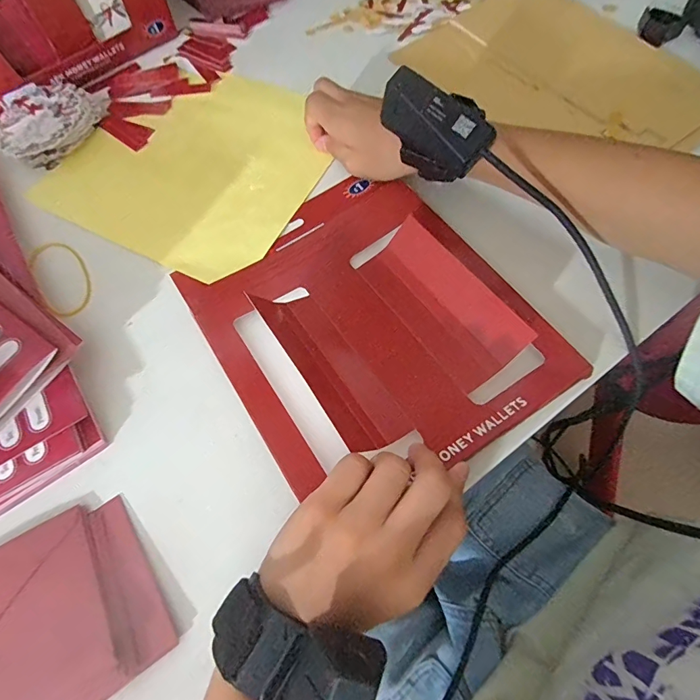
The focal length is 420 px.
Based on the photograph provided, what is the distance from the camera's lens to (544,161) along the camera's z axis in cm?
27.0

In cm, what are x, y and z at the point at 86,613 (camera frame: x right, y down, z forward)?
(-14.5, 14.5, 23.2)

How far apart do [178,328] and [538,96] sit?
37.5 centimetres

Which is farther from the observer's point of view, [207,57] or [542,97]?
[207,57]

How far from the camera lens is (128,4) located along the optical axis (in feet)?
1.32

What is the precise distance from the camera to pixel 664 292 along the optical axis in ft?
0.99

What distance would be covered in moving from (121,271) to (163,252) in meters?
0.04

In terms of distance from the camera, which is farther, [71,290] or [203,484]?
[71,290]

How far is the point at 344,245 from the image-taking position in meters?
0.33

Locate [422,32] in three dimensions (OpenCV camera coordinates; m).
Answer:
(0.074, -0.324, 0.432)

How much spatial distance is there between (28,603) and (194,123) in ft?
1.26

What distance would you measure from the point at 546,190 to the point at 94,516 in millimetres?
353

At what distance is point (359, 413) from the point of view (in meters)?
0.25

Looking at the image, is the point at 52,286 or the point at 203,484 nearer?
the point at 203,484

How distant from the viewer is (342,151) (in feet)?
1.12

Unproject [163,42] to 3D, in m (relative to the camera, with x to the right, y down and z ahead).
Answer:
(-0.195, -0.321, 0.442)

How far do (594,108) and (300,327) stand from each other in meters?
0.33

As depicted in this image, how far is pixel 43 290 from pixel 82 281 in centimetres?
2.9

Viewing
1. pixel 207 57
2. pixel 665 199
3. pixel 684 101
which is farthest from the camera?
pixel 207 57

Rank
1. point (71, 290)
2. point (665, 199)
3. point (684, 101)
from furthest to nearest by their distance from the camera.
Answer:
point (684, 101) > point (71, 290) > point (665, 199)

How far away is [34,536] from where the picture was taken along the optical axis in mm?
255

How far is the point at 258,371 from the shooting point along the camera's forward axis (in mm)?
275

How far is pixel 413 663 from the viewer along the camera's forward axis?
0.32 m
